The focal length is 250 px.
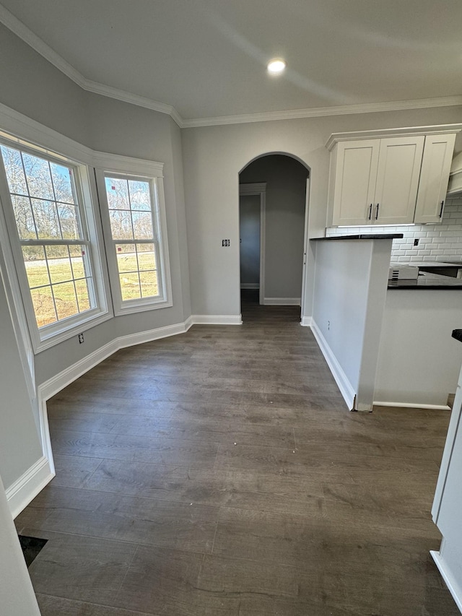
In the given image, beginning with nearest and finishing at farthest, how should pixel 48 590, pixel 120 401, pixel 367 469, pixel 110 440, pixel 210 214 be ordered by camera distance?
pixel 48 590 < pixel 367 469 < pixel 110 440 < pixel 120 401 < pixel 210 214

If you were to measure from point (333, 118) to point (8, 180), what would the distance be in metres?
3.60

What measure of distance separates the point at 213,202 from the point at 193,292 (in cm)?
137

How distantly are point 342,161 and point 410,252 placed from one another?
1.56 m

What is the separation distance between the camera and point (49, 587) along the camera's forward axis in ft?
3.22

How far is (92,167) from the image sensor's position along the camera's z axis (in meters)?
2.71

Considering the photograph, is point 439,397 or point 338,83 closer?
point 439,397

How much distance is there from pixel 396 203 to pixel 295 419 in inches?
113

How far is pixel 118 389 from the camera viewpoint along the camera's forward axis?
7.58ft

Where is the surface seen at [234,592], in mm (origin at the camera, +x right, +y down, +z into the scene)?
(12, 1062, 951)

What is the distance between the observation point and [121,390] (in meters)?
2.30

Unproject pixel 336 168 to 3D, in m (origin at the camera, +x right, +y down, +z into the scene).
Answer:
(1.29, -1.71, 3.12)

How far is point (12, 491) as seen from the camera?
1.24m

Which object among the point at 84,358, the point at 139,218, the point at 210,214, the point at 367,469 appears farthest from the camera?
the point at 210,214

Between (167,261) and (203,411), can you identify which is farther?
(167,261)

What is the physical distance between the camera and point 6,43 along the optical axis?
6.04 feet

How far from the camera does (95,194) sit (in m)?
2.78

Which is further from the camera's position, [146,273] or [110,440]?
[146,273]

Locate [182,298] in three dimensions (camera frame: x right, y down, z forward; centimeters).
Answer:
(-71, -14, 373)

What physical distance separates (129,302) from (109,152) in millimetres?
1716

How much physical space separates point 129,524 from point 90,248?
101 inches

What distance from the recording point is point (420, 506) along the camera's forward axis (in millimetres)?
1244

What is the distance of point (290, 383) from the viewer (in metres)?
2.34
